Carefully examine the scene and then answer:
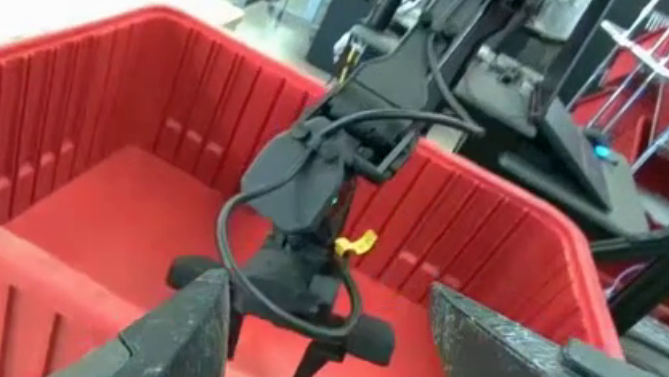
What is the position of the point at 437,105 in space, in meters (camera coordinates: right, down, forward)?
(0.081, -0.067, 0.432)

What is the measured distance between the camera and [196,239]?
59.5 cm

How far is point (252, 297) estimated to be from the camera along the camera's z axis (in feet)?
1.126

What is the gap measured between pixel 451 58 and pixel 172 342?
1.356ft

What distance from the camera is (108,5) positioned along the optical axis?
96.6 cm

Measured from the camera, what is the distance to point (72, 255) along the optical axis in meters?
0.500

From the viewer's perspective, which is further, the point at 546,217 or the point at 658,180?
the point at 658,180

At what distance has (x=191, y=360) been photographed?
0.078 metres

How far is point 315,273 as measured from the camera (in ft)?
1.268

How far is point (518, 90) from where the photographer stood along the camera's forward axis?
131.3 centimetres

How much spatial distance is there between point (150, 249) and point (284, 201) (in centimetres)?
28.0

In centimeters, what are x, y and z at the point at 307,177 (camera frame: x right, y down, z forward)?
(-1.9, -0.7, 34.0)

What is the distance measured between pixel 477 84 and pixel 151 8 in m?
0.839

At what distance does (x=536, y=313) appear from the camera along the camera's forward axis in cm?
53.5

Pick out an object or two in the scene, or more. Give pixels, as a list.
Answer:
- bin (331,374)

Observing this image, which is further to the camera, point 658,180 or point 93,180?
point 658,180

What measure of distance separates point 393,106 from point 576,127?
1.101m

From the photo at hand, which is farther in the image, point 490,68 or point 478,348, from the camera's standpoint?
point 490,68
